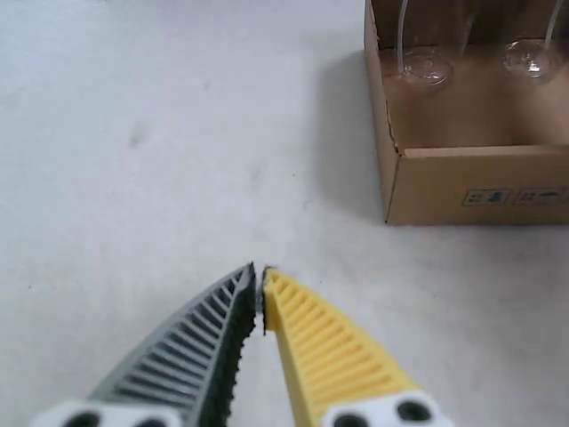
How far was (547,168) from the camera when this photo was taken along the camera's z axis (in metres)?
0.165

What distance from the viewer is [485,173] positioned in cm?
16.8

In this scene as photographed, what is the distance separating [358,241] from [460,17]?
17.3 cm

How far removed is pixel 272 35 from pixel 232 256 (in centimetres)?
19.3

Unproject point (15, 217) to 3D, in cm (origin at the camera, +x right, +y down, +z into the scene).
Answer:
(-15.6, 0.1, 23.3)

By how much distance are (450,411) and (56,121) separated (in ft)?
0.957

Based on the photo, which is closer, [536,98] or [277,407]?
[277,407]

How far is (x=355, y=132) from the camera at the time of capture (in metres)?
0.243

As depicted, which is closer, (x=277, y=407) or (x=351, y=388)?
(x=351, y=388)

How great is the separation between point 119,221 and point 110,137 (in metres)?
0.072

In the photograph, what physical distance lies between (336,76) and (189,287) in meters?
0.172

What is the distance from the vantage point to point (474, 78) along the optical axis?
0.255m

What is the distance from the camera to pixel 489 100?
0.245m

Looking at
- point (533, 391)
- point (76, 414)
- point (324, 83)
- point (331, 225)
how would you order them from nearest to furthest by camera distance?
point (76, 414) → point (533, 391) → point (331, 225) → point (324, 83)

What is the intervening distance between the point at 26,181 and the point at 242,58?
0.549 ft

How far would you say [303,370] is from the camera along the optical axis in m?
0.093

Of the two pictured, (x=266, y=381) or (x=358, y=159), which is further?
(x=358, y=159)

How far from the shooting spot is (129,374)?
86mm

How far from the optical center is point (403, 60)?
0.871ft

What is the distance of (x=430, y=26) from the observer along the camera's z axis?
264 millimetres

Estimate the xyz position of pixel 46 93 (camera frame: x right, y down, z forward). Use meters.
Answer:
(-0.178, -0.090, 0.301)

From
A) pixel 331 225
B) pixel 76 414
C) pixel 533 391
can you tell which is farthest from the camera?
pixel 331 225

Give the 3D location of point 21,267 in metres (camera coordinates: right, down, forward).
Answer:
(-0.139, 0.027, 0.213)
